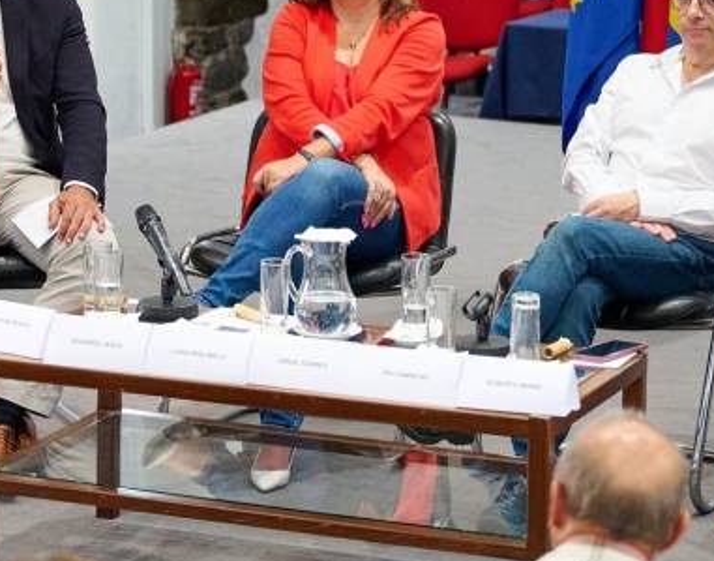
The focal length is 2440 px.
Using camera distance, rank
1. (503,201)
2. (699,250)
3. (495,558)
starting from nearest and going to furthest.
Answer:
(495,558) → (699,250) → (503,201)

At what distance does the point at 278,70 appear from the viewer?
5150 mm

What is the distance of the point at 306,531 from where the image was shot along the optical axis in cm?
396

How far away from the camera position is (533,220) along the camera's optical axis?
7.16m

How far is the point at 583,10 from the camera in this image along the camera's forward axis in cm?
619

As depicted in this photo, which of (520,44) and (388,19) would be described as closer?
(388,19)

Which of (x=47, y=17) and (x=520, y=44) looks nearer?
(x=47, y=17)

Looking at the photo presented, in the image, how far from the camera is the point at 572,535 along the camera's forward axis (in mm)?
2507

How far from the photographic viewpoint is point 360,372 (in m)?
3.94

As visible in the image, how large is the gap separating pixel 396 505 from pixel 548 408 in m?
0.35

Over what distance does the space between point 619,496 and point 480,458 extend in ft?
5.55

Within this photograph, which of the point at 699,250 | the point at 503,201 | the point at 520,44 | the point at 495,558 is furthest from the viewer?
the point at 520,44

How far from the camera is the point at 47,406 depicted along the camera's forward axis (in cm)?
473

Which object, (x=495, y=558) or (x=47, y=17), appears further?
(x=47, y=17)

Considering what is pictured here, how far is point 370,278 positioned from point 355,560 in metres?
0.70

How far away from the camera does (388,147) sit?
508cm

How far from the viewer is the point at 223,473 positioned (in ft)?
13.8

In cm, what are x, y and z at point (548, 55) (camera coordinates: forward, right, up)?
(876, 69, 81)

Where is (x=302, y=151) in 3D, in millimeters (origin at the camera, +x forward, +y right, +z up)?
(5095, -113, 270)

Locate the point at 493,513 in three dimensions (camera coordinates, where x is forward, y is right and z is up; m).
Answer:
(4.00, 0.22, -0.38)

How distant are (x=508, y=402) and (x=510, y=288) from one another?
86 cm

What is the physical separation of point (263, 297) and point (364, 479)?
37 cm

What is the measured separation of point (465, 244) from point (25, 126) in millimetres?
2100
